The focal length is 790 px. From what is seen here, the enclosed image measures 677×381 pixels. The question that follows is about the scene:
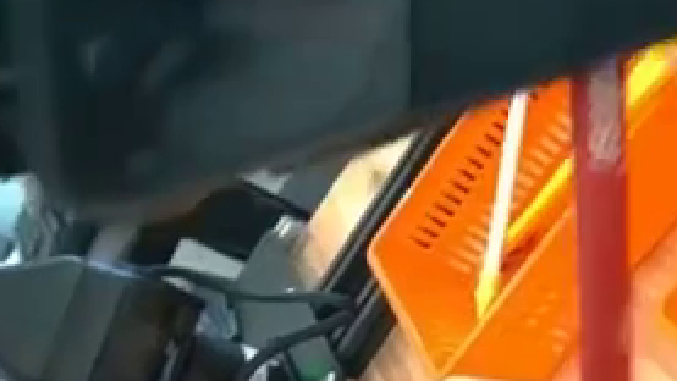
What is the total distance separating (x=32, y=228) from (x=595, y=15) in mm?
981

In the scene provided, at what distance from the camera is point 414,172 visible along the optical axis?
487 millimetres

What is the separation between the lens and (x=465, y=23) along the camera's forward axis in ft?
0.323

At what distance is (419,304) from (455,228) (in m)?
0.055

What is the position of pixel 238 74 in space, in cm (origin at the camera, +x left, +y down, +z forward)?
(1.2, -1.4, 10.6)

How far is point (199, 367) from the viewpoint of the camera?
456 mm

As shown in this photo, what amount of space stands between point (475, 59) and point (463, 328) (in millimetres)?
268

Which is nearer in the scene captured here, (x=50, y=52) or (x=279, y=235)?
(x=50, y=52)

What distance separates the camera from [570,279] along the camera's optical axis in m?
0.302

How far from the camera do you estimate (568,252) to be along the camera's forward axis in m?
0.295

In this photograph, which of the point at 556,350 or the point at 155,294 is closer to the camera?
the point at 556,350

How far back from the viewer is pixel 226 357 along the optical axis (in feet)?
1.531

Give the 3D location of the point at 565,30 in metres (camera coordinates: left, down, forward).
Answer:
(-0.028, -0.020, 0.097)

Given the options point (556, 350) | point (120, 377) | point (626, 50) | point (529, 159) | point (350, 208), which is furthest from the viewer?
point (350, 208)

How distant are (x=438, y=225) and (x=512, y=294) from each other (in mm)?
104

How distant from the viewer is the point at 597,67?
0.099 meters

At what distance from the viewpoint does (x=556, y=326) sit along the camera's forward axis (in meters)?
0.316

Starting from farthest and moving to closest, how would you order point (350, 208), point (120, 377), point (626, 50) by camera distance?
point (350, 208)
point (120, 377)
point (626, 50)

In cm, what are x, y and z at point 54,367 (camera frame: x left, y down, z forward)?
(13.7, 8.8, 41.3)

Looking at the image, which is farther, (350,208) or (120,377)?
(350,208)

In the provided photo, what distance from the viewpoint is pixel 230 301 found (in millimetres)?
608

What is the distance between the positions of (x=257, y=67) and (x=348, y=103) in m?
0.012

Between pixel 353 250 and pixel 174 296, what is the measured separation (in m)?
0.110
